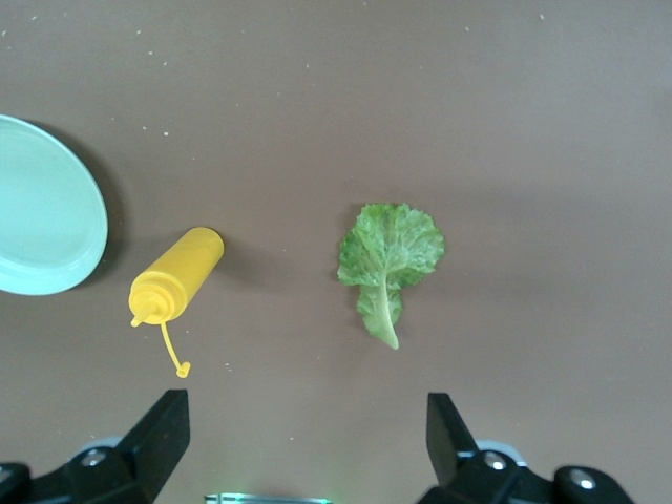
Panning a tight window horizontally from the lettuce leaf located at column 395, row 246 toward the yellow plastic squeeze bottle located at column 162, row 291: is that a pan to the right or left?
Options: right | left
left

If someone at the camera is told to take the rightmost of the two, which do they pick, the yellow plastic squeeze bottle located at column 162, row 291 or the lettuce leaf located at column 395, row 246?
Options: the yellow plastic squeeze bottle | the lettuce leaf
the lettuce leaf

